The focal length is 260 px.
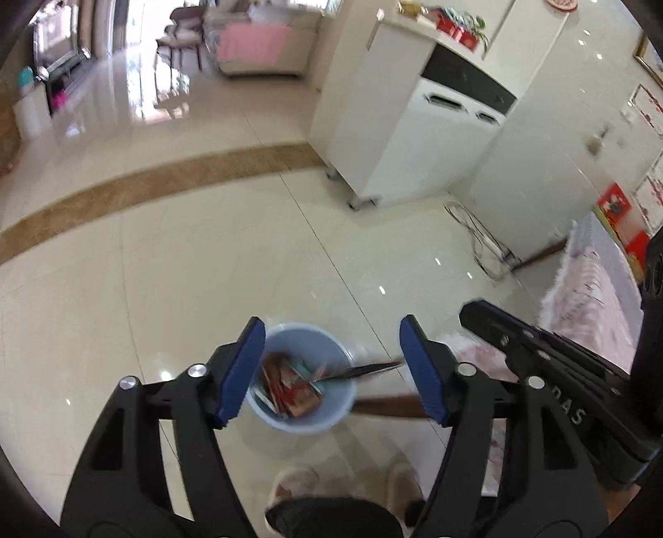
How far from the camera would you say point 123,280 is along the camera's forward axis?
2.177 feet

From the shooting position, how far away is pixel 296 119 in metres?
1.587

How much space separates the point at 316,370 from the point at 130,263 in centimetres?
74.3

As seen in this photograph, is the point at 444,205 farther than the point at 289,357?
Yes

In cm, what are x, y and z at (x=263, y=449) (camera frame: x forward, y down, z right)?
(54.8, 55.1, -19.8)

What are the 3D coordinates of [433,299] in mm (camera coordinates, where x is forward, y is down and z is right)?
(1044, 191, 435)

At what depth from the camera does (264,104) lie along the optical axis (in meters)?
1.626

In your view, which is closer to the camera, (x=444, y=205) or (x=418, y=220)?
(x=418, y=220)

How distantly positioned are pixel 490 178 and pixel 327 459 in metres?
1.672

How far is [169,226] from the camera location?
2.765 feet

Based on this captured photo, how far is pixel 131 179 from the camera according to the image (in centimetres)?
90.0

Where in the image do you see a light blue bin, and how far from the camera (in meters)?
(303,381), 0.653 meters

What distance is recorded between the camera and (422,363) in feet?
0.286

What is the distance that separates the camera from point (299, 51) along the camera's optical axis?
1804mm

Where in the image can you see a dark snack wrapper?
[361,371]

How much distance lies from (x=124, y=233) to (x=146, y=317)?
0.380 meters

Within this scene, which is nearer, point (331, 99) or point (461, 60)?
point (461, 60)

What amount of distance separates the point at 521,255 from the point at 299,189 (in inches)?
54.65

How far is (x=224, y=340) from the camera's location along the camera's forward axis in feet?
2.287
